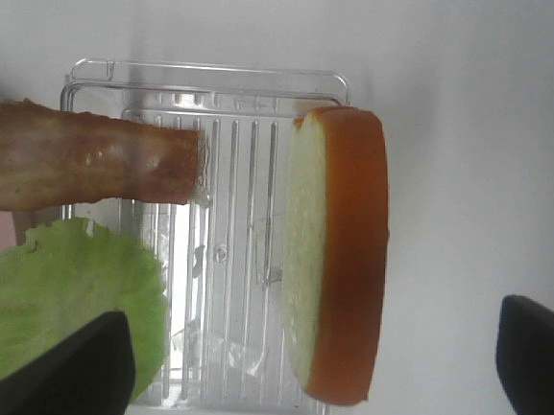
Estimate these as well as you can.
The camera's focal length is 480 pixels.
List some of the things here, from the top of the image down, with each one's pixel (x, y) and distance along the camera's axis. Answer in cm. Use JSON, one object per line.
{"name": "bacon strip", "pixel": [49, 157], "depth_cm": 20.7}
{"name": "pink object", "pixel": [8, 239], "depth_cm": 26.0}
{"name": "bread slice", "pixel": [335, 245], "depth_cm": 13.9}
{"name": "green lettuce leaf", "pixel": [65, 274], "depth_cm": 22.6}

